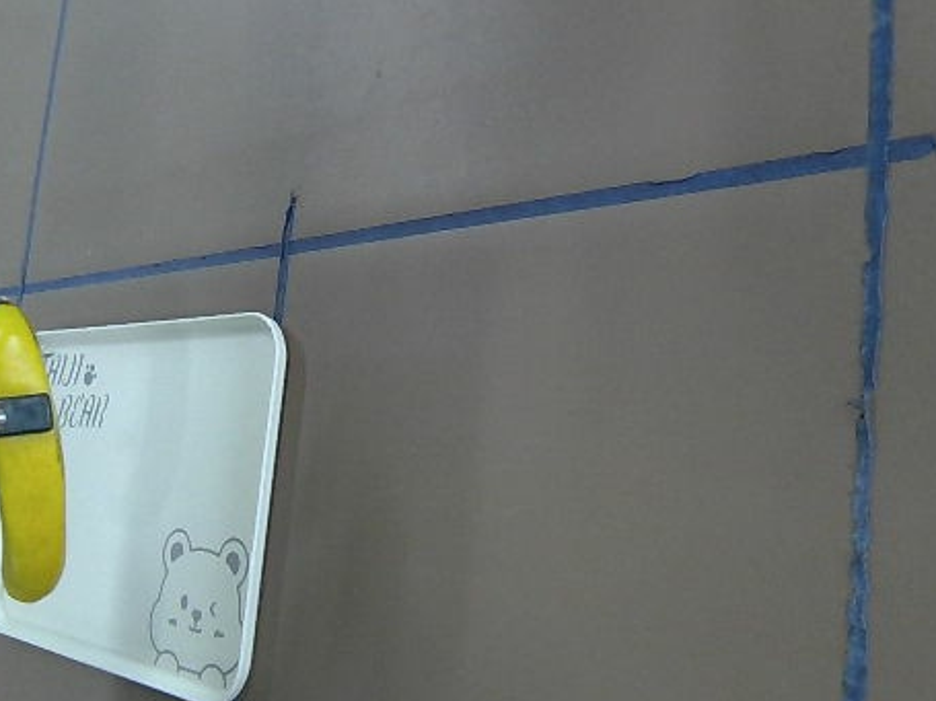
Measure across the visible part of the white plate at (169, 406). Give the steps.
Physical size ≈ 26.9 cm
Edge pixels: (111, 671), (155, 322)
Size in pixels = √((155 − 111)² + (671 − 322)²) = 352 px
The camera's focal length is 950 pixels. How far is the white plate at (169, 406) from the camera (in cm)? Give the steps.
Distance = focal length × physical size / size in pixels = 950 × 26.9 / 352 = 72.6 cm
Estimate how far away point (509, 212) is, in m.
0.541
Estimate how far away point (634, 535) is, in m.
0.460
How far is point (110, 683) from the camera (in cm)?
72.6
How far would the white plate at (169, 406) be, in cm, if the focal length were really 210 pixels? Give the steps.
Distance = focal length × physical size / size in pixels = 210 × 26.9 / 352 = 16.0 cm
